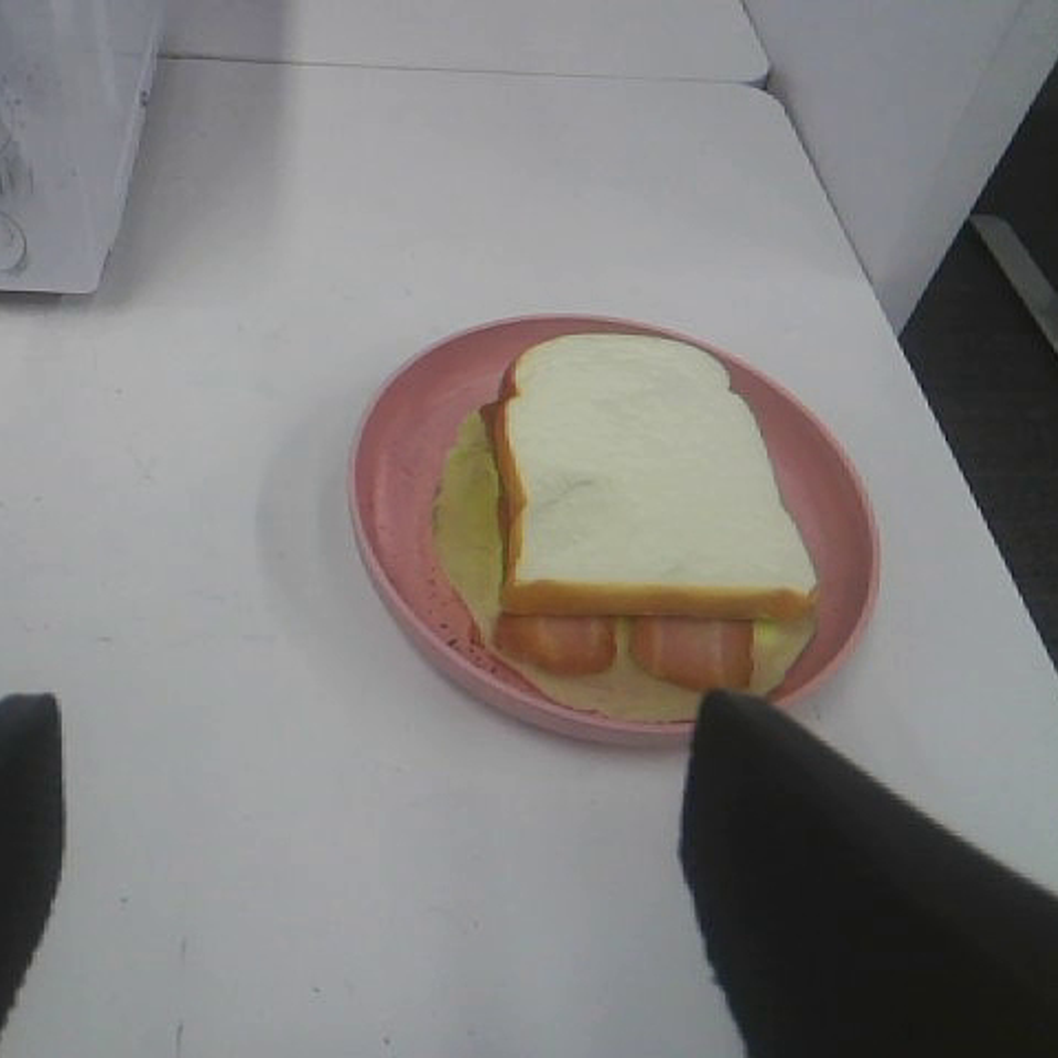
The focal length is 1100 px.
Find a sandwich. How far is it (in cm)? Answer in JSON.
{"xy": [627, 560], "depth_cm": 38.3}
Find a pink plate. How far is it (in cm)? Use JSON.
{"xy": [450, 380], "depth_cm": 48.5}
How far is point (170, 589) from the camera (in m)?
0.429
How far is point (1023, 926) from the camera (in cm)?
7.5
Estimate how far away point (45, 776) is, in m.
0.111
